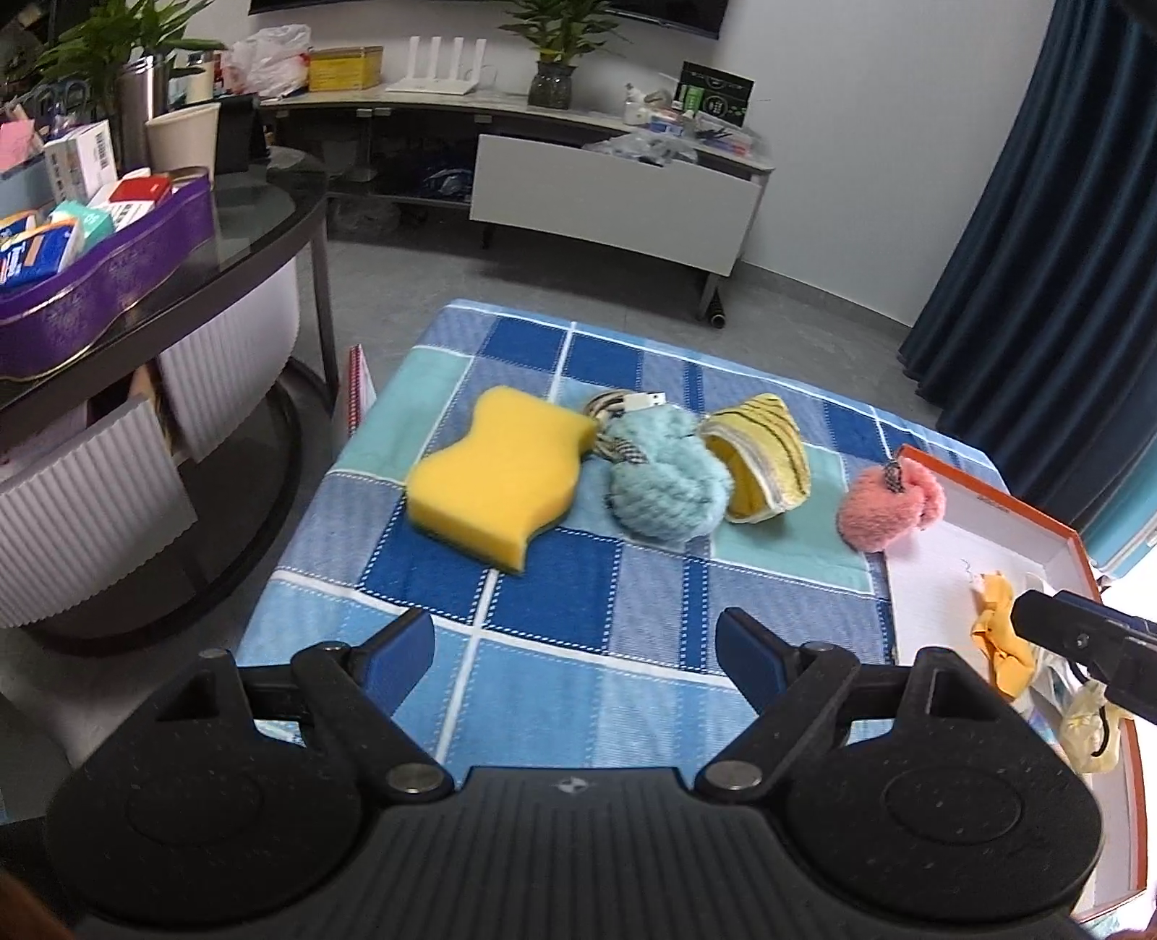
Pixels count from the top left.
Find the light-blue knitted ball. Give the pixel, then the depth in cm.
(666,485), 25.2 cm
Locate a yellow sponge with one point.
(500,485)
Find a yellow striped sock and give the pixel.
(763,463)
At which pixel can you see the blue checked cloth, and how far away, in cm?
(579,651), 23.1 cm
